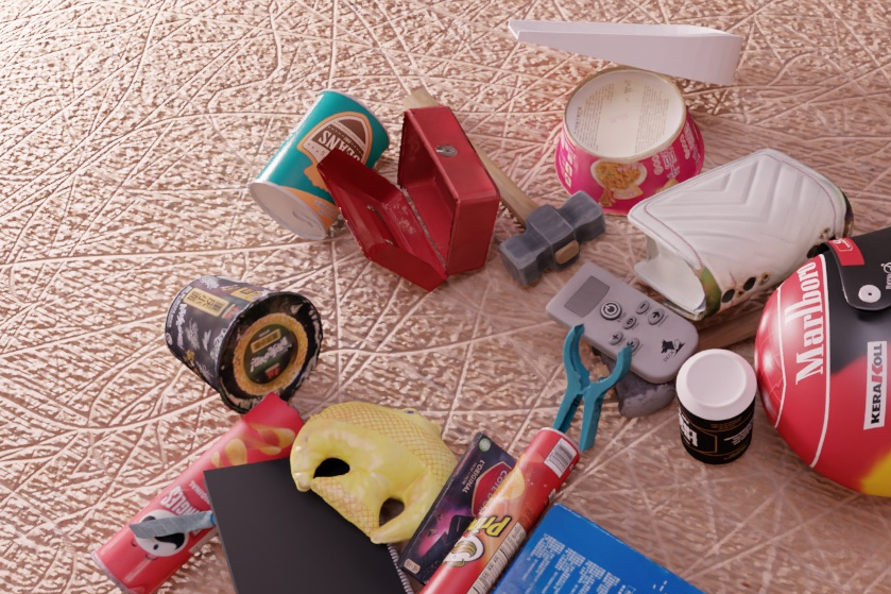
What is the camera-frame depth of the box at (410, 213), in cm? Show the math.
Opposite edges: (404, 114), (485, 263)
Physical span across the line of sight ≈ 18.7 cm
Span in the image = √((485 − 404)² + (263 − 114)²) = 170 px
Focal length ≈ 970 px
Distance = focal length × physical span / span in the image = 970 × 18.7 / 170 = 106.7 cm
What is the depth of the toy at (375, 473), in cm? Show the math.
Opposite edges: (307, 420), (434, 501)
Physical span across the line of sight ≈ 14.9 cm
Span in the image = √((434 − 307)² + (501 − 420)²) = 151 px
Distance = focal length × physical span / span in the image = 970 × 14.9 / 151 = 95.7 cm
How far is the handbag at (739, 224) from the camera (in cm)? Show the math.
Opposite edges: (637, 275), (837, 187)
Physical span across the line of sight ≈ 22.5 cm
Span in the image = √((837 − 637)² + (275 − 187)²) = 219 px
Distance = focal length × physical span / span in the image = 970 × 22.5 / 219 = 99.7 cm
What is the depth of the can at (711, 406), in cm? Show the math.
Opposite edges: (716, 349), (716, 464)
Physical span across the line of sight ≈ 11.0 cm
Span in the image = 464 − 349 = 115 px
Distance = focal length × physical span / span in the image = 970 × 11.0 / 115 = 92.8 cm
